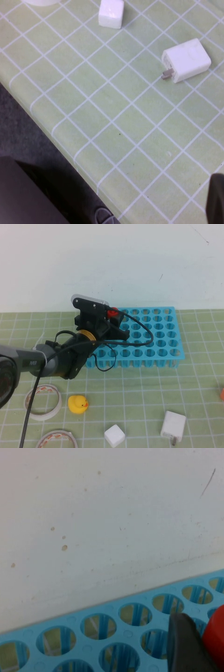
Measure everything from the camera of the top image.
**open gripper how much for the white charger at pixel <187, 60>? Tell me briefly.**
About 57 mm, judging by the image.

